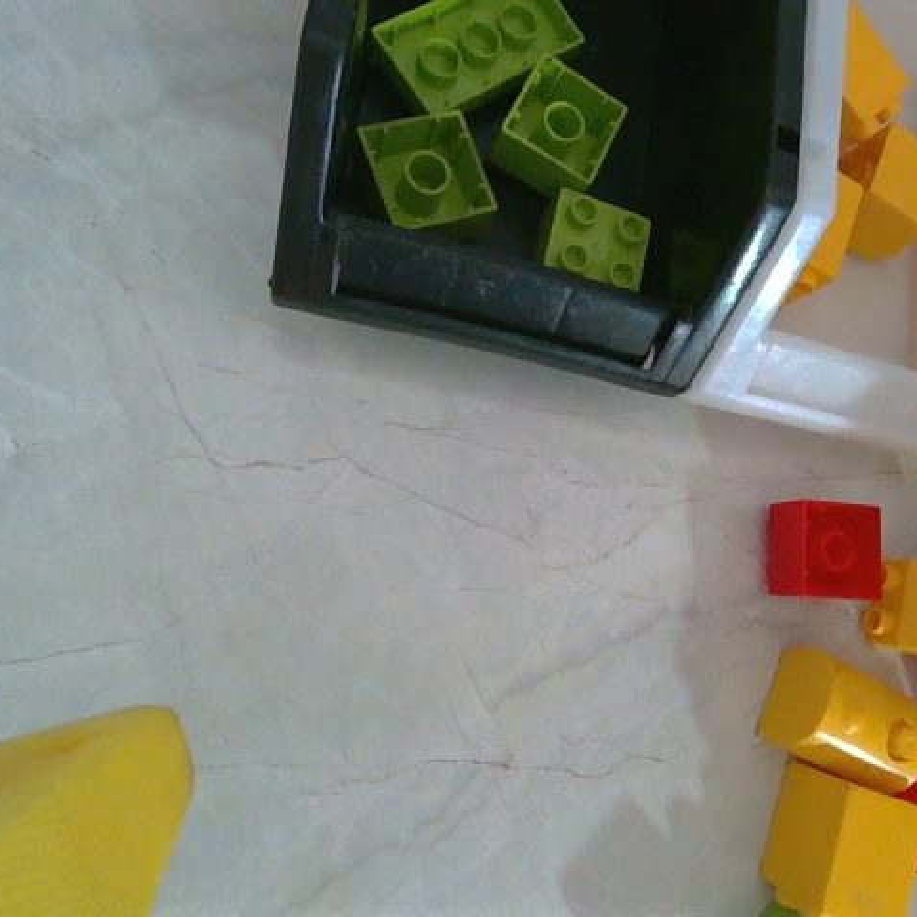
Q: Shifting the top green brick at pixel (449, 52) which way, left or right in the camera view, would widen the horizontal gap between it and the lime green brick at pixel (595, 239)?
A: Left
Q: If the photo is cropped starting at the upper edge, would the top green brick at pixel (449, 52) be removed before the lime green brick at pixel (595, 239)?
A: Yes
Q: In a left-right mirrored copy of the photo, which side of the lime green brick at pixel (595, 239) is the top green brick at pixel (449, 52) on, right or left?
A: Right
